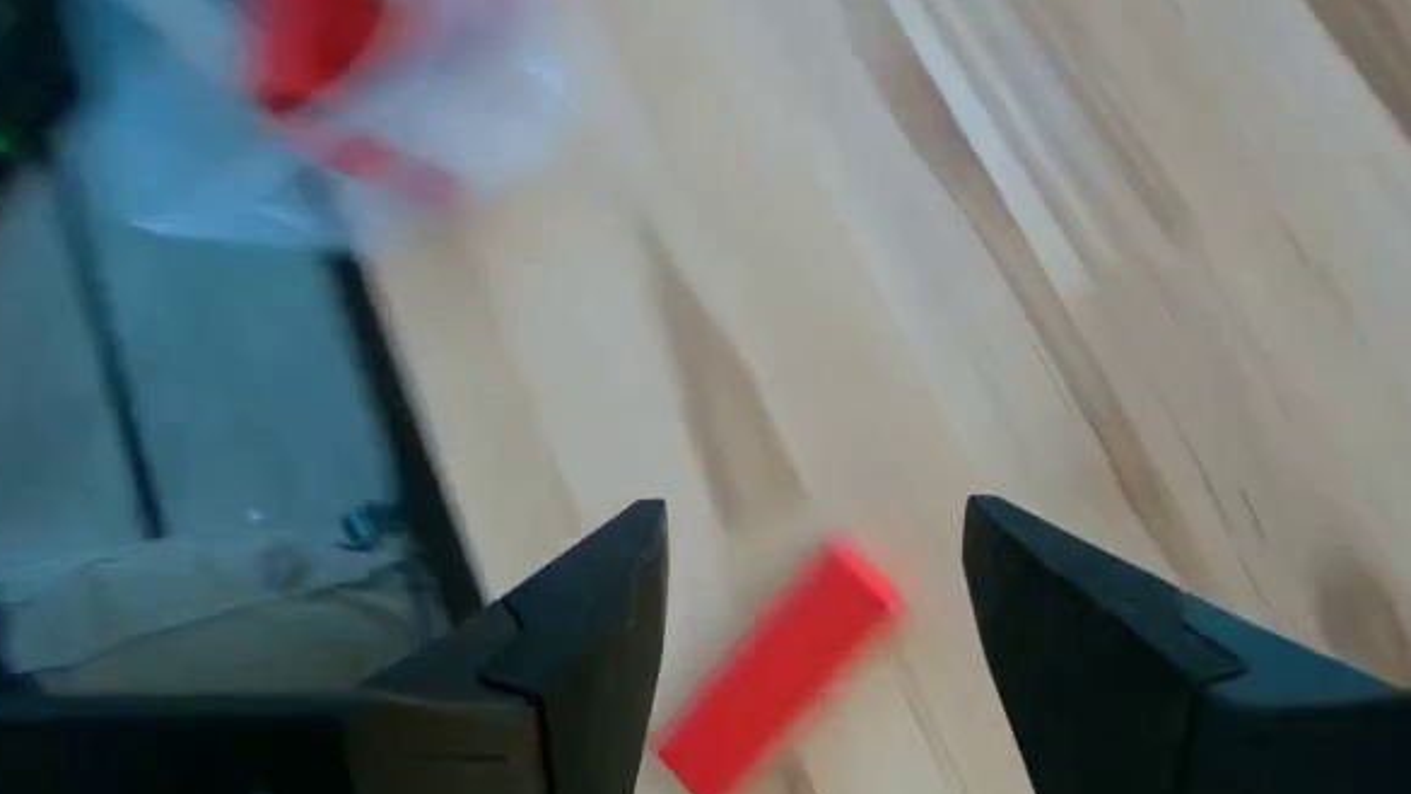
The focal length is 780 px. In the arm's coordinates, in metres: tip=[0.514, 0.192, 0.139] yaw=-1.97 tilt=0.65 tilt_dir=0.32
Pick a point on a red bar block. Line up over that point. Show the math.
Red bar block: at (835, 611)
Going straight down, the gripper lands at: (991, 506)
Offset right in the picture ≈ -0.043 m
Offset up in the picture ≈ -0.030 m
Picture right, in the arm's axes = (cos(yaw), sin(yaw)) = (cos(-1.97), sin(-1.97)) = (-0.389, -0.921)
Picture up, in the arm's axes = (-sin(yaw), cos(yaw)) = (0.921, -0.389)
Move = offset right × picture right + offset up × picture up = -0.043 × (-0.389, -0.921) + (-0.030) × (0.921, -0.389) = (-0.011, 0.051) m
Goal = tip + move = (0.514, 0.192) + (-0.011, 0.051) = (0.503, 0.243) m
Length of the move = √((-0.011)² + 0.051²) = 0.052 m
Lined up to begin with (within 0.02 m)? 0.052 ≥ 0.02, so no
